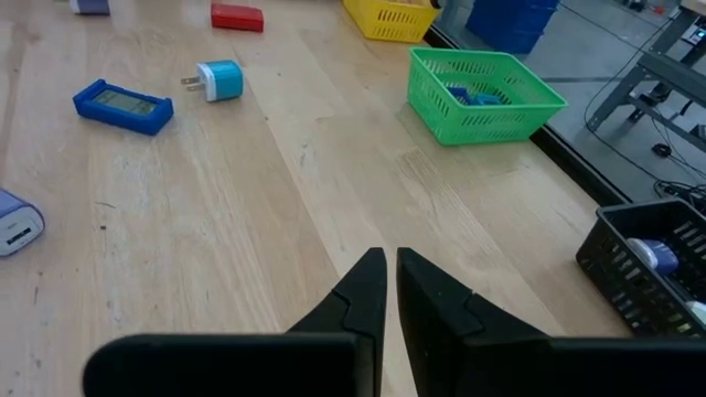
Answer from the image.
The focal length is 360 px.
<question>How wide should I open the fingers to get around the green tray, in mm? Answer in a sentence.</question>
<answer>It measures about 168 millimetres.</answer>
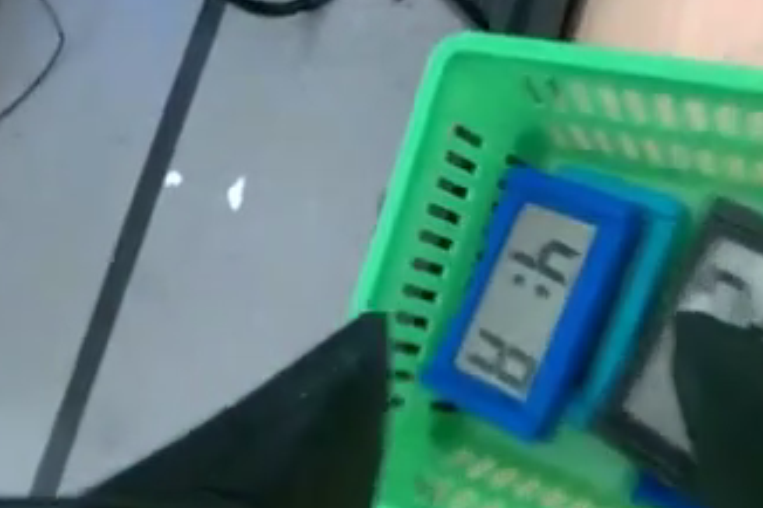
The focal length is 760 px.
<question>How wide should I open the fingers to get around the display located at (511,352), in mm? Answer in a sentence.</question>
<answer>It measures about 34 millimetres.</answer>
